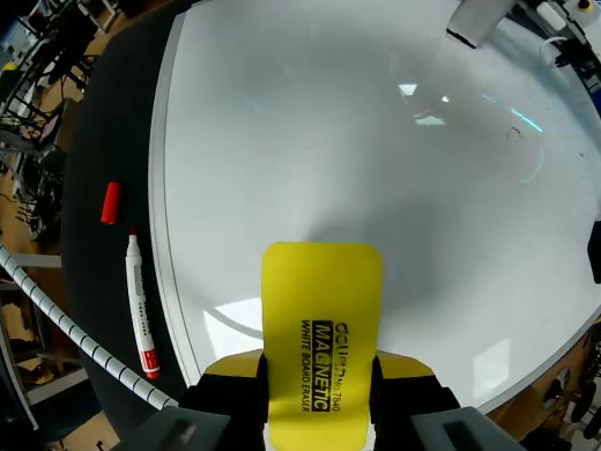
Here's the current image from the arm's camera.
Please report the distance between the lens and the eraser seen at <321, 335>. Answer: 8.7 cm.
Looking at this photo, what's the depth of pixel <244, 187>? Answer: 17.4 cm.
How far off is pixel <207, 346> from whoever took this picture? Answer: 15.8 cm.
Is pixel <188, 72> further away from the camera than pixel <155, 366>? Answer: Yes.
What's the 3D distance the eraser seen at <321, 335> to pixel <503, 257>? Answer: 18.0 cm.
Give me the depth of pixel <497, 250>. Answer: 15.6 cm.
What depth would a depth sensor at the camera report for pixel <503, 257>? Answer: 15.5 cm.
Give me the range from the camera to pixel <113, 302>. Answer: 17.2 cm.
